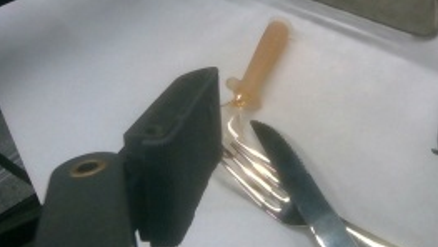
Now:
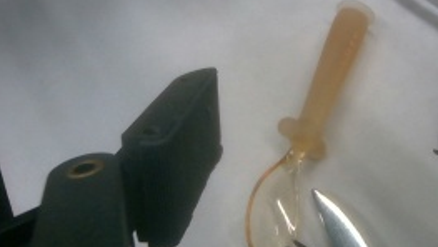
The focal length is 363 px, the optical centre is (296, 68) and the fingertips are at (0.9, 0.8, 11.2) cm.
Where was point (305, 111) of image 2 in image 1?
[245, 76]
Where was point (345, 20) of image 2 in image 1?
[271, 28]
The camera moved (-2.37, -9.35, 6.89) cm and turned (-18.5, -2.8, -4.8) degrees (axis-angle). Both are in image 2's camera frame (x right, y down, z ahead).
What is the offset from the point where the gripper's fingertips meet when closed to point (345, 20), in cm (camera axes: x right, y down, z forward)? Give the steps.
Same point in image 1: (271, 28)
Lens distortion: small
Corrected for the turn = (271, 28) rotated by (18.5, 2.8, 4.8) degrees = (296, -101)
Shift in y = -101 − 20 = -121 px
Pixels from centre = -101 − 68 = -169 px
Depth = (focal length × move down − pixels from centre × move ahead) ÷ shift = (363 × (-9.35) − (-169) × 6.89) ÷ (-121) = (-3394.05 − (-1164.41)) ÷ (-121) = -2229.64 ÷ (-121) = 18.4 cm
Right of the camera = (x − centre x) × depth ÷ focal length = (345 − 296) × 18.4 ÷ 363 = 2.5 cm
Down from the camera = (y − centre y) × depth ÷ focal length = (20 − 68) × 18.4 ÷ 363 = -2.4 cm
Offset = (right, down, depth) − fingertips = (2.5, -2.4, 18.4) − (0.9, 0.8, 11.2) = (1.6, -3.2, 7.2) cm
If I closed now, would that point be between the fingertips? no
